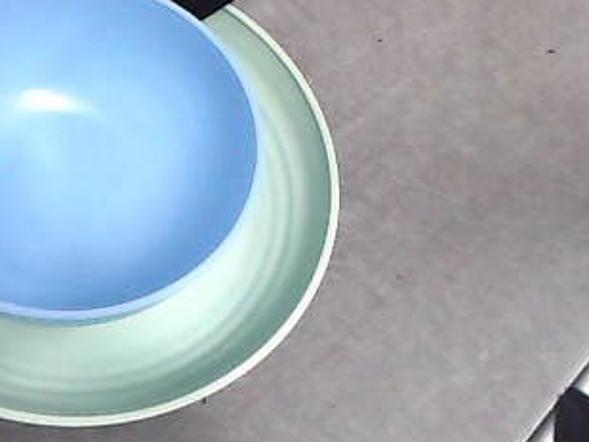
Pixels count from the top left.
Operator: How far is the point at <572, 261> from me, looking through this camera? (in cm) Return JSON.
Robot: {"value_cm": 39.9}
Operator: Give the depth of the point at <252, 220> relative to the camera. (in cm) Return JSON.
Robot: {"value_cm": 33.6}
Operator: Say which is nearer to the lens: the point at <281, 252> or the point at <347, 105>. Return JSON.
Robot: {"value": "point at <281, 252>"}
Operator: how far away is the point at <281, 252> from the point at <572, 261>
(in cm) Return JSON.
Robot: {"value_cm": 14.6}
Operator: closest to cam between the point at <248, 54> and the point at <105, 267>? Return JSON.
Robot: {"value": "point at <105, 267>"}
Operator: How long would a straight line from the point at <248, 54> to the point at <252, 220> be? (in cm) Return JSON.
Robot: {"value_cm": 8.3}
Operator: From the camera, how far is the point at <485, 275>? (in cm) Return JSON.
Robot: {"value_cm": 38.4}
